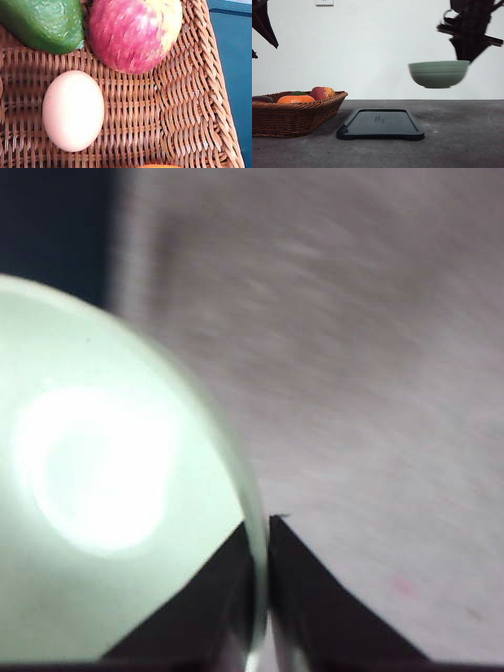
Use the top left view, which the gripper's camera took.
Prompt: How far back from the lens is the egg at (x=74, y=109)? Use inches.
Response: 9.9 in

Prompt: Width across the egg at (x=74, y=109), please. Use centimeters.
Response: 4.3 cm

